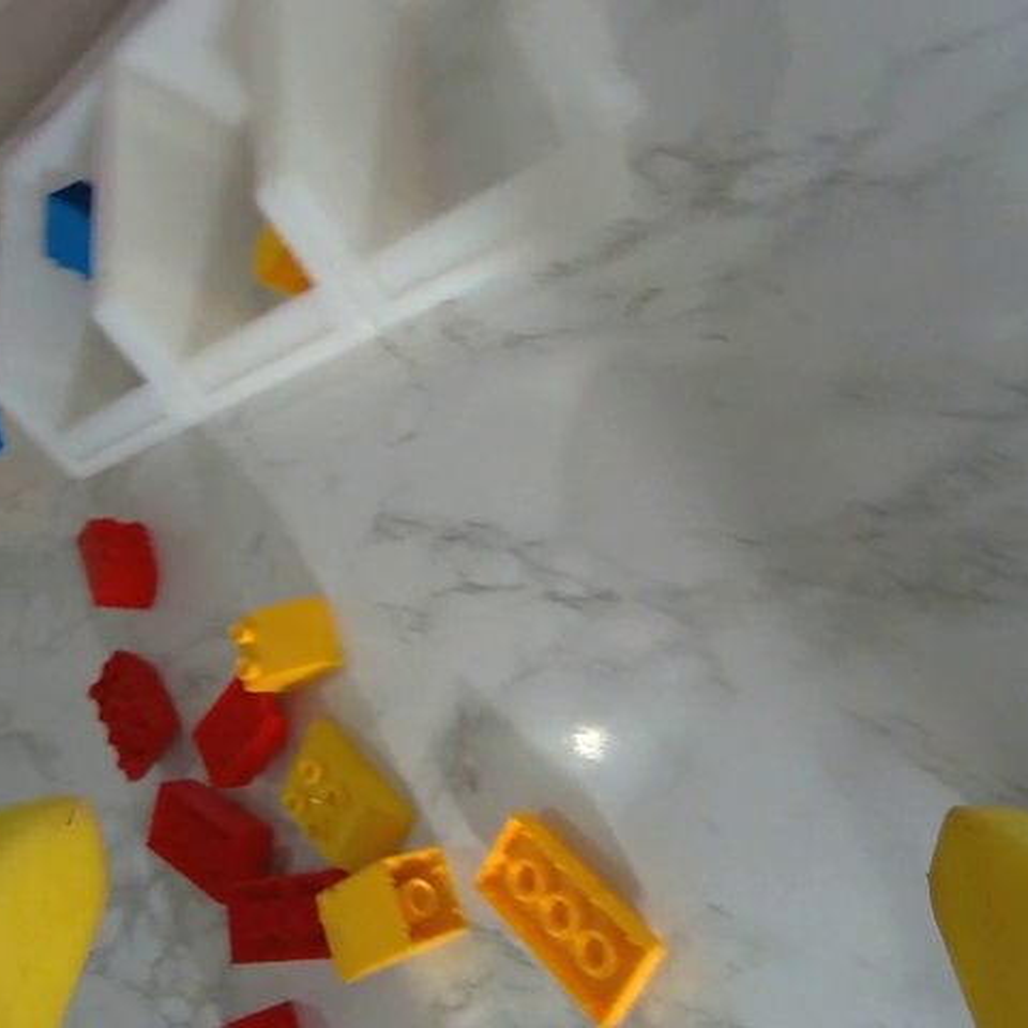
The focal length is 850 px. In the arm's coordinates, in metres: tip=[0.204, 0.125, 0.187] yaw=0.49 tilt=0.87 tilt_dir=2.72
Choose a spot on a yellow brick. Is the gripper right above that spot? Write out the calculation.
Yellow brick: at (592, 941)
Spot straight below the gripper: (902, 762)
Error right in the image: about -0.095 m
Error up in the image: about -0.058 m
Image right, in the arm's axes = (cos(yaw), sin(yaw)) = (cos(0.49), sin(0.49)) = (0.882, 0.471)
Image up, in the arm's axes = (-sin(yaw), cos(yaw)) = (-0.471, 0.882)
Move = error right * image right + error up * image up = -0.095 * (0.882, 0.471) + (-0.058) * (-0.471, 0.882) = (-0.056, -0.096) m
New position = tip + move = (0.204, 0.125) + (-0.056, -0.096) = (0.148, 0.029) m
Length of the move = sqrt((-0.056)^2 + (-0.096)^2) = 0.111 m
Lined up (within 0.02 m)? 0.111 >= 0.02, so no
